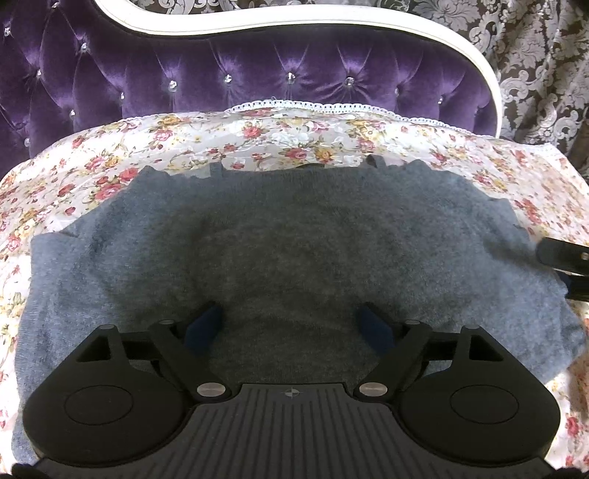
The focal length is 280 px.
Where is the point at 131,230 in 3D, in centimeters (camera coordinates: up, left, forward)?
(1.0, 10.8, 16.2)

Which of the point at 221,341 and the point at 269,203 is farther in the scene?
the point at 269,203

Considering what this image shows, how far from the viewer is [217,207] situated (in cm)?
18.5

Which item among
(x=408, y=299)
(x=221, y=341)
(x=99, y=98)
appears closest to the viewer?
(x=221, y=341)

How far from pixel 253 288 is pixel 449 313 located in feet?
0.370

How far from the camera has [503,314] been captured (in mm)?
137

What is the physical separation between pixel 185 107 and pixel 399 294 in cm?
38.9

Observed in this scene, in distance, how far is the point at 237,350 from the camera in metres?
0.115

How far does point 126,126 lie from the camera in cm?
27.1

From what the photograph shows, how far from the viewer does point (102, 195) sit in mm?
206

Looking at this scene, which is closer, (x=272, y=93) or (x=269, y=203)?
(x=269, y=203)

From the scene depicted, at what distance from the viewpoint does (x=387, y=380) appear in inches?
2.45

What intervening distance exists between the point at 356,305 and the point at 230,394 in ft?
0.297

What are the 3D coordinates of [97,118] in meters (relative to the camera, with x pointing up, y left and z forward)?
(0.201, 0.309, 0.317)

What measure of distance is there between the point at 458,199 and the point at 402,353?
206mm

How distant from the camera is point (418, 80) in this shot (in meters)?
0.354

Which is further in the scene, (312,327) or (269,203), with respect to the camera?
(269,203)

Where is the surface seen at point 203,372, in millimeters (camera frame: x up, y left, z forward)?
(-35, 24, 66)

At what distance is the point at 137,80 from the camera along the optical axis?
312 mm

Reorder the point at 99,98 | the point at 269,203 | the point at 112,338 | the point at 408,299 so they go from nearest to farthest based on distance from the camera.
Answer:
the point at 112,338
the point at 408,299
the point at 269,203
the point at 99,98

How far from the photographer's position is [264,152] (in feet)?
0.859

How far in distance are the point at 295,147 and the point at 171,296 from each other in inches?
7.98

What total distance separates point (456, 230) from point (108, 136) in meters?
0.381
